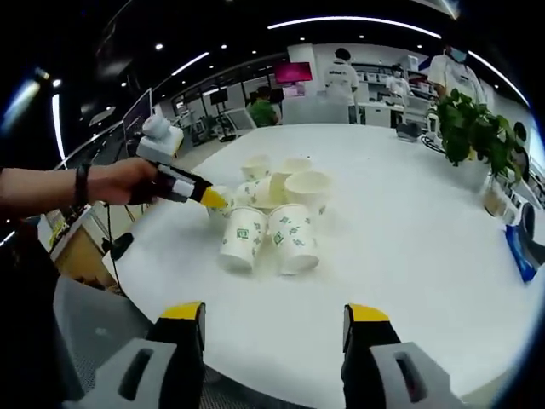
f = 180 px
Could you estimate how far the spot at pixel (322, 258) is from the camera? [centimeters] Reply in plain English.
About 26.2 centimetres.

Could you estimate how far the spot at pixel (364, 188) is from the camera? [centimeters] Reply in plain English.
About 38.1 centimetres.

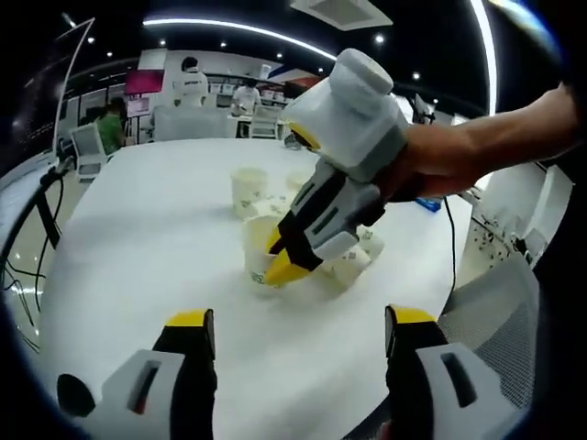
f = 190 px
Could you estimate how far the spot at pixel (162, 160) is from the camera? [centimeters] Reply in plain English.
About 55.6 centimetres.

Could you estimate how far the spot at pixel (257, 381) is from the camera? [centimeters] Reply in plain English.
About 13.7 centimetres.

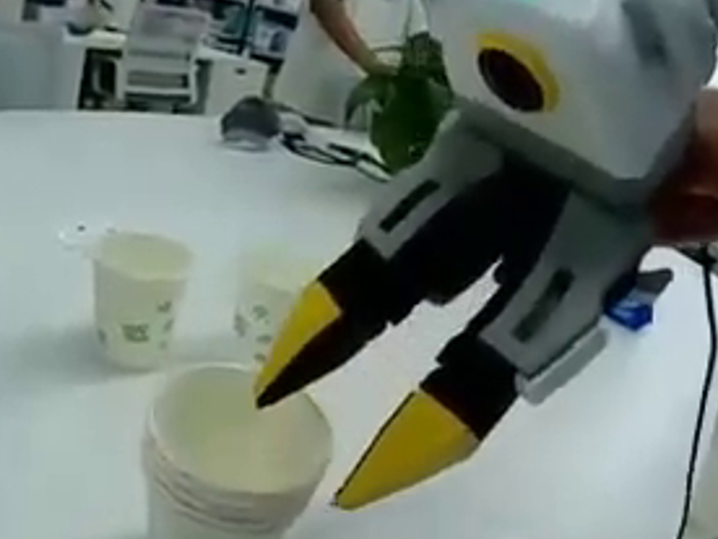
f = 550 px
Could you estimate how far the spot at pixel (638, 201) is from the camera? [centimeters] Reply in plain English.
About 16.6 centimetres.

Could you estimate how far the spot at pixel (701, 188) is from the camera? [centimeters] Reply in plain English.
About 18.6 centimetres.

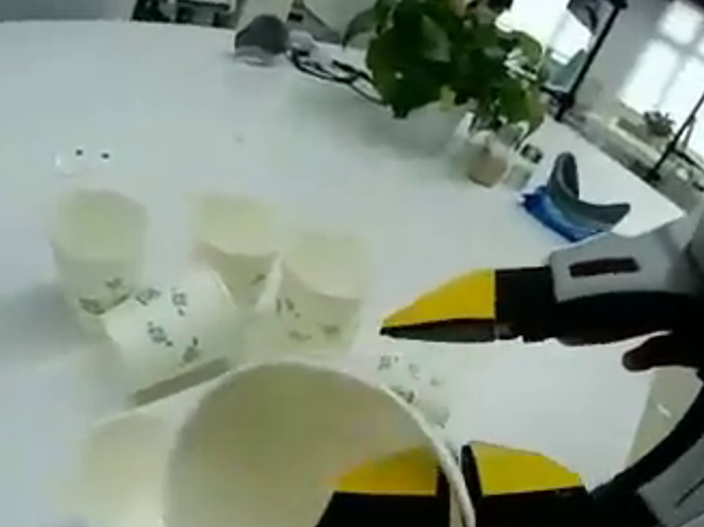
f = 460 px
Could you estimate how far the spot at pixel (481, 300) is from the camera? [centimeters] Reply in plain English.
About 16.7 centimetres.

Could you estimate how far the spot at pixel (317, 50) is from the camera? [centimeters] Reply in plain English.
About 117.3 centimetres.

